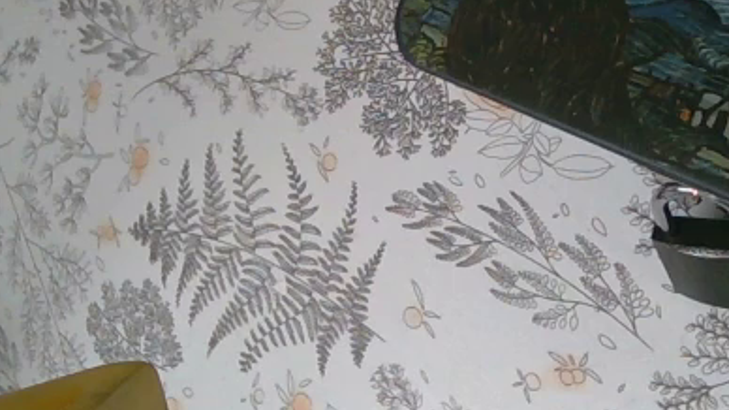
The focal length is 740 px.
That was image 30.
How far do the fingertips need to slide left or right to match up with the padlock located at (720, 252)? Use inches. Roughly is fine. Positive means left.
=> -3
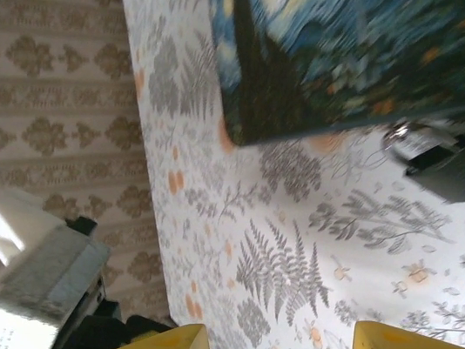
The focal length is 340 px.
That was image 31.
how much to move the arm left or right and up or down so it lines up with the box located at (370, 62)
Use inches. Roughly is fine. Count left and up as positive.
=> [-1, 3]
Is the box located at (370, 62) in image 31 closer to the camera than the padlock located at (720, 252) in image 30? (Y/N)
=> Y
